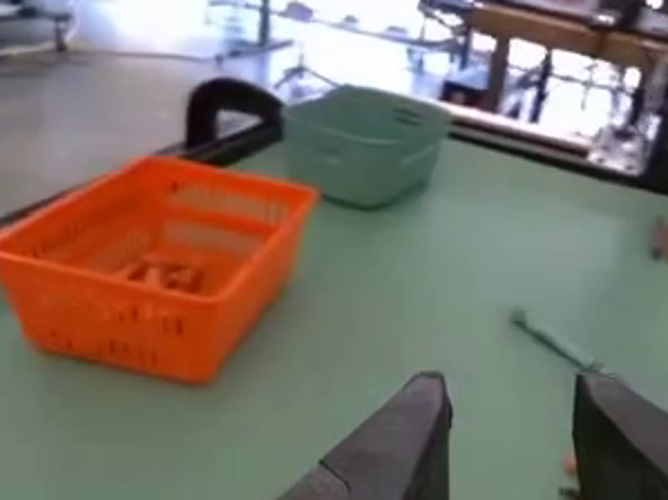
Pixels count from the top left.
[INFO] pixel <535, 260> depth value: 54.6 centimeters
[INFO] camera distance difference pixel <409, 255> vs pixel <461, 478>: 19.7 centimeters
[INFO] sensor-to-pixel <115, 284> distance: 34.7 centimeters
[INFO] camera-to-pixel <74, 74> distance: 353.4 centimeters
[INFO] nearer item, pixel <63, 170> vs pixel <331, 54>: pixel <63, 170>
